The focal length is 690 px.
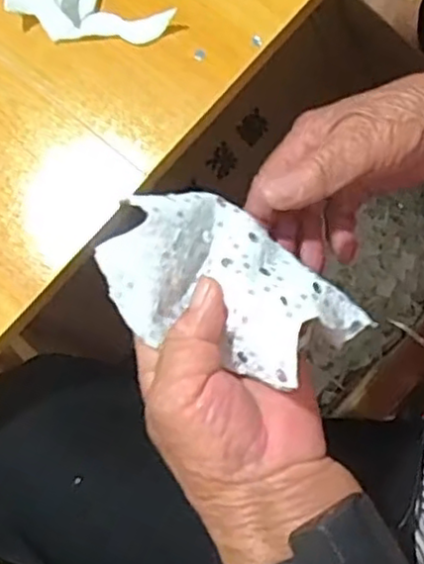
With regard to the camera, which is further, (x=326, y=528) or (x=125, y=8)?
(x=125, y=8)

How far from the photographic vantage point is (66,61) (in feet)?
1.196

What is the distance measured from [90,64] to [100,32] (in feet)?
0.061

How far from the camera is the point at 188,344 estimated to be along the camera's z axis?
0.295 metres

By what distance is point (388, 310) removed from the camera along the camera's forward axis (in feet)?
2.368

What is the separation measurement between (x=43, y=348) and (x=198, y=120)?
180 millimetres

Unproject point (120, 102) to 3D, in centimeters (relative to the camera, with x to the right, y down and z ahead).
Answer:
(-4.7, -9.3, 35.8)

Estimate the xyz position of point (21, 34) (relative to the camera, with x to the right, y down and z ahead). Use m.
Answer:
(-0.100, -0.131, 0.371)

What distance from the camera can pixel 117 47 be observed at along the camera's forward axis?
362 mm

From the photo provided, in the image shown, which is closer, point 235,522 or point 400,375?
point 235,522

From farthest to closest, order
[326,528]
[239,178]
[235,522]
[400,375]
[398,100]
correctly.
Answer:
[239,178], [400,375], [398,100], [235,522], [326,528]

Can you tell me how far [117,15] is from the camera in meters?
0.363

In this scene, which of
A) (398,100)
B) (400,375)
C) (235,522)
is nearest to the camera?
(235,522)

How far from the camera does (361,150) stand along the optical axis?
1.087ft

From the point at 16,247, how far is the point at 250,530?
176mm

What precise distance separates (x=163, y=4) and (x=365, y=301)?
1.429 ft

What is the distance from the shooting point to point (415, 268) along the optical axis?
2.405ft

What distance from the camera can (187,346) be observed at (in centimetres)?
29.5

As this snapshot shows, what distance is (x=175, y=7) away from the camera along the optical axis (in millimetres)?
361

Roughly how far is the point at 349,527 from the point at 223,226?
0.157m

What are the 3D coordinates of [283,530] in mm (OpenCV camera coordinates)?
(29, 99, 274)

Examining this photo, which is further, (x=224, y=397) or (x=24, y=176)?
(x=24, y=176)

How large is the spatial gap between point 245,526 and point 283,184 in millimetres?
156
